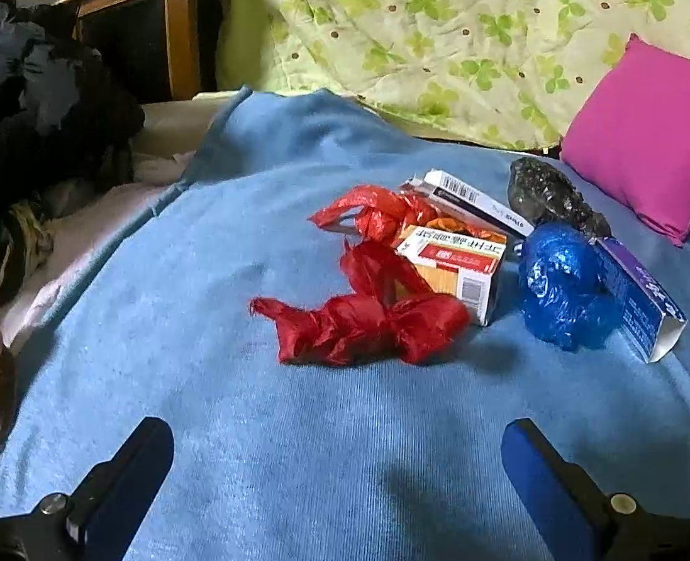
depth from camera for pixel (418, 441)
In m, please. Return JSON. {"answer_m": 0.190}
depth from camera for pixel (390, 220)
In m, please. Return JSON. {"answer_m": 0.328}
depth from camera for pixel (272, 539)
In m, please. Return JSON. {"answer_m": 0.146}
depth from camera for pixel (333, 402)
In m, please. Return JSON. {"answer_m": 0.209}
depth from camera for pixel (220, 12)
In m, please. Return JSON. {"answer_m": 0.837}
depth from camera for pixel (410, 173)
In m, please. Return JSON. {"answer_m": 0.530}
